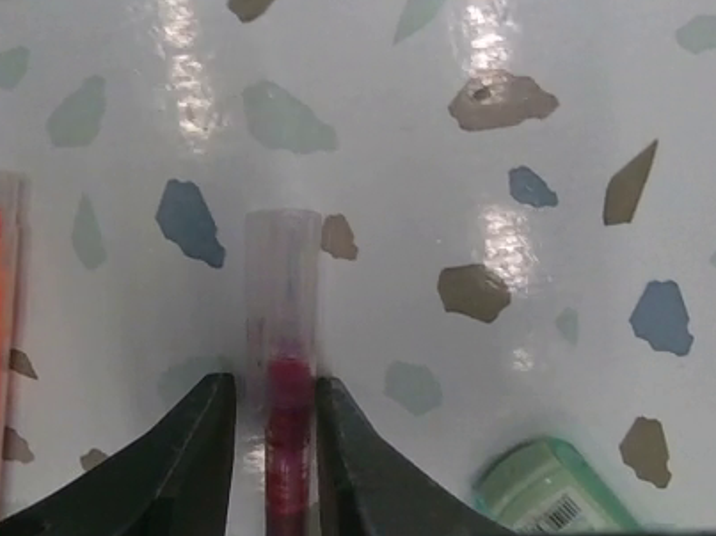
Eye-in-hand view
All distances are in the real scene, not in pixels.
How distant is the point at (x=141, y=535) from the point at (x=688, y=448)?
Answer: 137 mm
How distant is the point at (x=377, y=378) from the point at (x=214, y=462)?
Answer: 61 mm
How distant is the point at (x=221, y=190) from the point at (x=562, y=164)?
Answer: 69 mm
